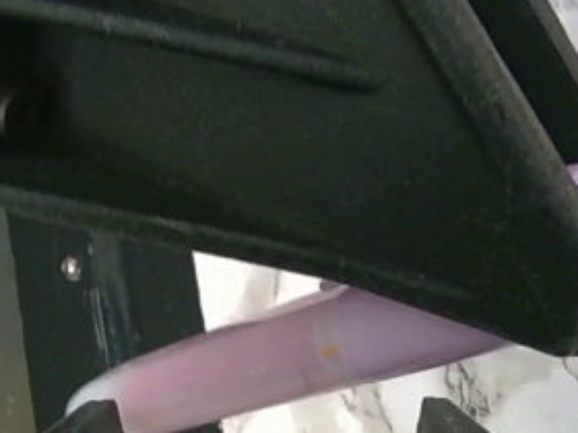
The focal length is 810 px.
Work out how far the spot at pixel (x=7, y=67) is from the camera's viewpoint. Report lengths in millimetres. About 102 mm.
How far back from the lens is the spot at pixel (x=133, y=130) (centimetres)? Roughly 10.2 cm.
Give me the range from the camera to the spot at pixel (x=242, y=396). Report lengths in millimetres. That's 125 mm.
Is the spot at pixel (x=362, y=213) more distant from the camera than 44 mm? Yes.
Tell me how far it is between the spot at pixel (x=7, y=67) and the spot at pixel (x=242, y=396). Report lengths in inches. Just about 2.3 in.
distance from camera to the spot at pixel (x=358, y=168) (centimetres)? 9.1 cm or so.
